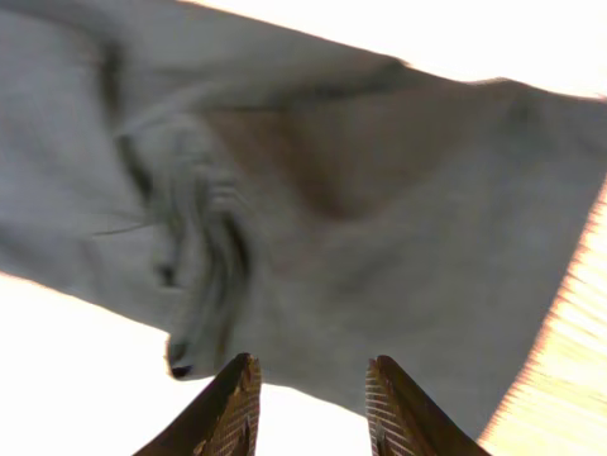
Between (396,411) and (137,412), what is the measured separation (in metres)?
0.26

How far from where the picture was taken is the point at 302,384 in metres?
0.23

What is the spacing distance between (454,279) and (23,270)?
25.5cm

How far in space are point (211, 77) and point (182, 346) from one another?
5.74 inches

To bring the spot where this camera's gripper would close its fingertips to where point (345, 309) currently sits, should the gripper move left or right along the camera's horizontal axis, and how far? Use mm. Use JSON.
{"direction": "right", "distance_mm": 21}

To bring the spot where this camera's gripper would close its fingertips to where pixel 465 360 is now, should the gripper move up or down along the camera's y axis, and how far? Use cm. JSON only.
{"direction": "down", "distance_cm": 3.8}

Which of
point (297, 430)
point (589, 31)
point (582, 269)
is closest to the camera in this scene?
point (589, 31)

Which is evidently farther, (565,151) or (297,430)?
(297,430)

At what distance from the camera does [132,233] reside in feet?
0.74

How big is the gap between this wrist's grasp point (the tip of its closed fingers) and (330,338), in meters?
0.13

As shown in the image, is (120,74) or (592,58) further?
(120,74)

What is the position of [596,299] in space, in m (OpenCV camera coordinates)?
(0.147, 0.036, 0.201)

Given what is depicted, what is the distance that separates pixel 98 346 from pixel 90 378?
2.7cm

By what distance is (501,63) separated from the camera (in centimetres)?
17.9

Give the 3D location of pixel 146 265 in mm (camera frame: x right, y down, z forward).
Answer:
(-89, 21, 235)

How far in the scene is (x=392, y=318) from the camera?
0.22 meters

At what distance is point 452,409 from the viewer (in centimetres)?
23.1

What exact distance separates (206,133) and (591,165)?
0.18m

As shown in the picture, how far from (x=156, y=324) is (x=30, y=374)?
109 mm

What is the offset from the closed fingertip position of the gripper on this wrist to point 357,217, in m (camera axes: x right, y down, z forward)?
(0.025, -0.040, 0.106)

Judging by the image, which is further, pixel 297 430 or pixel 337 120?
pixel 297 430

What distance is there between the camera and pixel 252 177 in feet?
0.67

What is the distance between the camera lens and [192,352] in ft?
0.76

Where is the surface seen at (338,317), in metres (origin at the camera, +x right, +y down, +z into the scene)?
(0.019, 0.047, 0.217)

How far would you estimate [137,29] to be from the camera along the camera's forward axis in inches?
7.96

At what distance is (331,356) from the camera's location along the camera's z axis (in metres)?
0.23

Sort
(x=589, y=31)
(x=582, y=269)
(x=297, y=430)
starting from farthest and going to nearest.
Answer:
1. (x=297, y=430)
2. (x=582, y=269)
3. (x=589, y=31)
